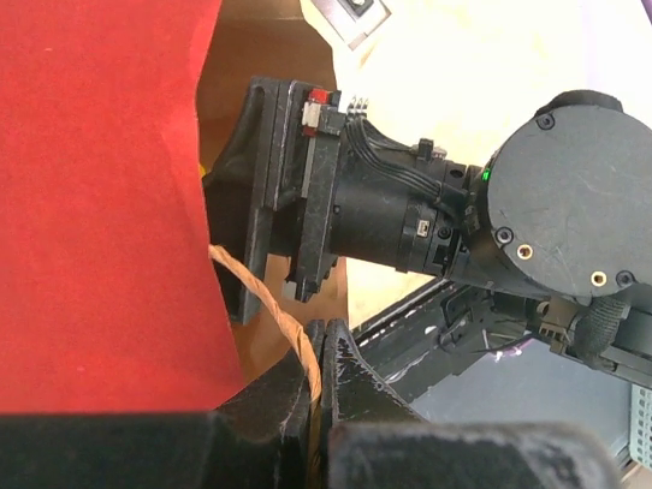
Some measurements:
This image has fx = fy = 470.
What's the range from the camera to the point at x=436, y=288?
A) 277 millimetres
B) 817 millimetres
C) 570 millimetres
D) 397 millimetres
C

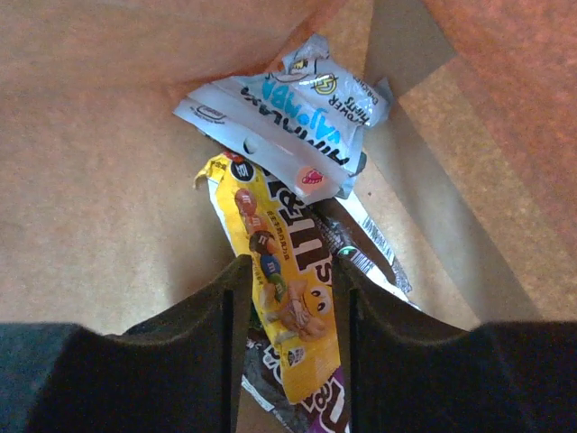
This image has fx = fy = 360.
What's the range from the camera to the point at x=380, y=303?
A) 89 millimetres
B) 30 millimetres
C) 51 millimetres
A

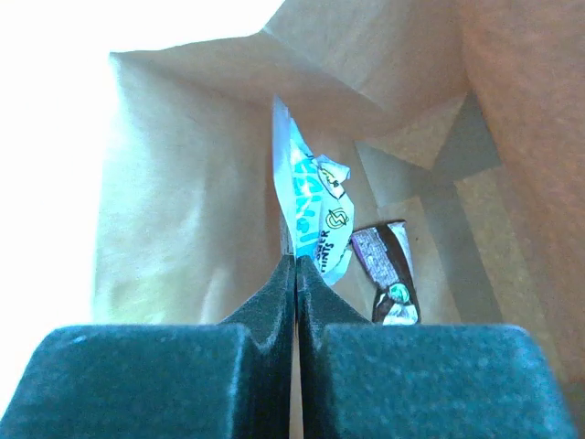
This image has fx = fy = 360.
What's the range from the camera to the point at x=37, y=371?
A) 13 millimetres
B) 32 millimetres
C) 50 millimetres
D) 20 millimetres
B

